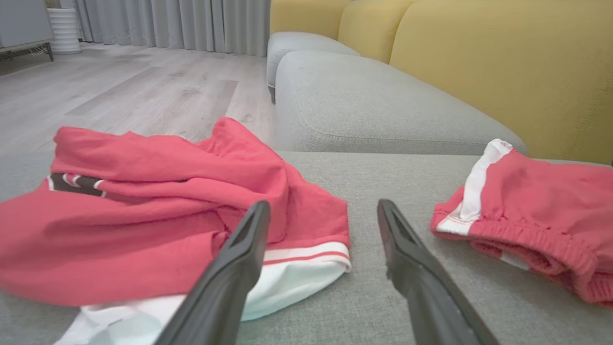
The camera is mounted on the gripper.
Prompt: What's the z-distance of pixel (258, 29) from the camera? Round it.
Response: 3.20 m

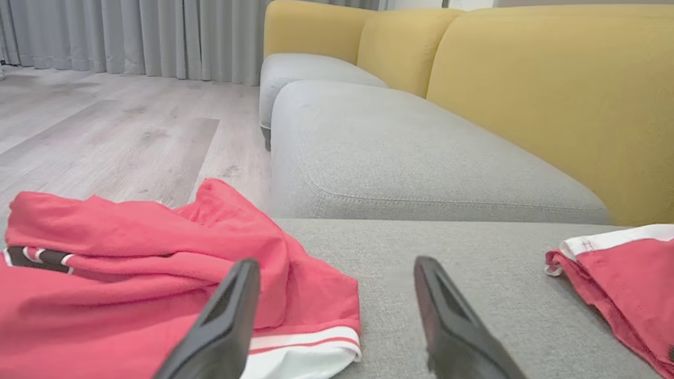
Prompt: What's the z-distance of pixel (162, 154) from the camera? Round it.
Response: 1.60 m

